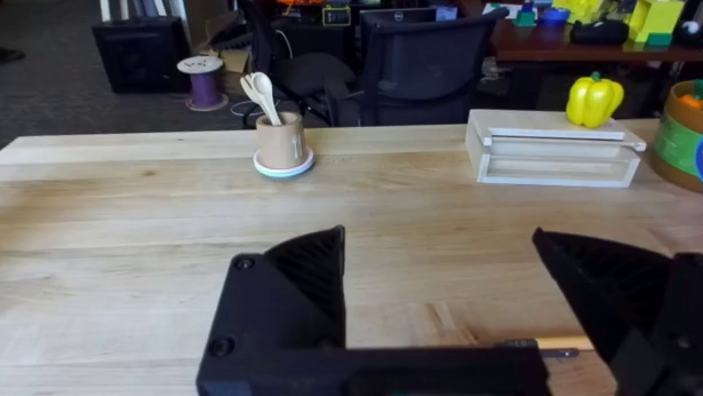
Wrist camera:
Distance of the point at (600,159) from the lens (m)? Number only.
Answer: 0.510
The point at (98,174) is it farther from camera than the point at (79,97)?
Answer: No
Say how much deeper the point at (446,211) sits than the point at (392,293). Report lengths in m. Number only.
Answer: 0.081
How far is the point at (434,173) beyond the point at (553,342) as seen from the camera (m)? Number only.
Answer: 0.179
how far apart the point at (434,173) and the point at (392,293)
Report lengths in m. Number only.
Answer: 0.186
